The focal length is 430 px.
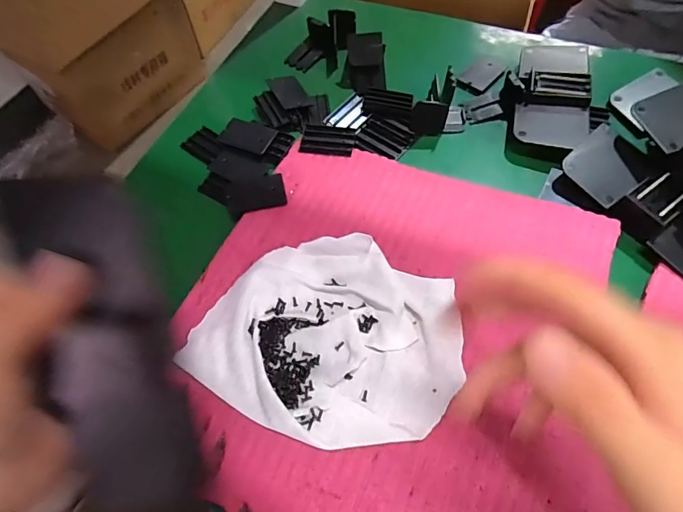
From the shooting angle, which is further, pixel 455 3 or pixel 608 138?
pixel 455 3

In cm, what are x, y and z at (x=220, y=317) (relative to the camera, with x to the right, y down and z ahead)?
(-9.8, 5.0, 34.7)

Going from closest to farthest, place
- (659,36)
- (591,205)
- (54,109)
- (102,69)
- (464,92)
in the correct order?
1. (591,205)
2. (464,92)
3. (659,36)
4. (102,69)
5. (54,109)

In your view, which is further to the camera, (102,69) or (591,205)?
(102,69)

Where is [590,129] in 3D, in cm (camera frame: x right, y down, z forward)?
(23.9, -12.2, 41.2)

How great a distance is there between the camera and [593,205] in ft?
1.25

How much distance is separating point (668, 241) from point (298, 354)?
323 millimetres

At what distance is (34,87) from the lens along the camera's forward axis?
1311 mm

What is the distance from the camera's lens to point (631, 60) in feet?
1.73

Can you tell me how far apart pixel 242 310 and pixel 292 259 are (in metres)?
0.06

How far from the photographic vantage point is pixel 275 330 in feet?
1.11

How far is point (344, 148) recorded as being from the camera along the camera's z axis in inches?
17.20

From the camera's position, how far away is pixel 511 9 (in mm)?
1201

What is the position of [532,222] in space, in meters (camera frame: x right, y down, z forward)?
(0.169, -0.029, 0.378)

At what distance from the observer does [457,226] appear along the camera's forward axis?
0.39 meters

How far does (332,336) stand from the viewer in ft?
1.09

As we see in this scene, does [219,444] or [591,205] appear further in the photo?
[591,205]

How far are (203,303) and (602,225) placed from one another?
1.135 feet

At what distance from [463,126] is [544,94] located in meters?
0.08

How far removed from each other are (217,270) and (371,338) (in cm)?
14.5

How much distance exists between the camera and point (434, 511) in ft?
0.91

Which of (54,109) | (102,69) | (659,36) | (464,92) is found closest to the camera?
(464,92)

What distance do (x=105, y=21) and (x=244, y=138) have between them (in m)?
1.07
